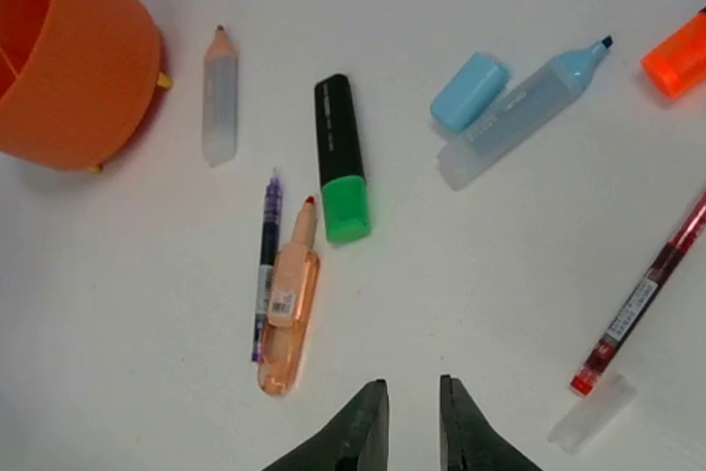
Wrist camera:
### The blue cap at x=469, y=90 is how far from the camera?
[A] 0.155 m
[B] 0.078 m
[C] 0.308 m
[C]

